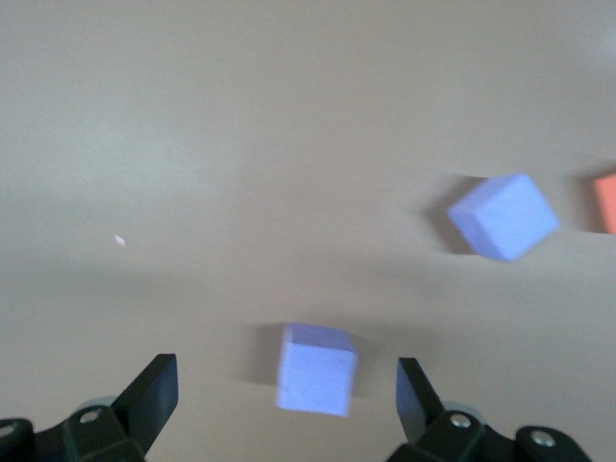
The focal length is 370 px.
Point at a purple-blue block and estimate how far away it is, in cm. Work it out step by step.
Location: (320, 356)
Edges: (311, 411), (323, 328)
Size in pixels = √((323 - 311)² + (411 - 328)²) = 84 px
Real size ≈ 7.7 cm
Distance = focal length × real size / size in pixels = 370 × 7.7 / 84 = 33.9 cm
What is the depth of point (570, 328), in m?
0.41
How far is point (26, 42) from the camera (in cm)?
35.1
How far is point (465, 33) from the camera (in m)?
0.38
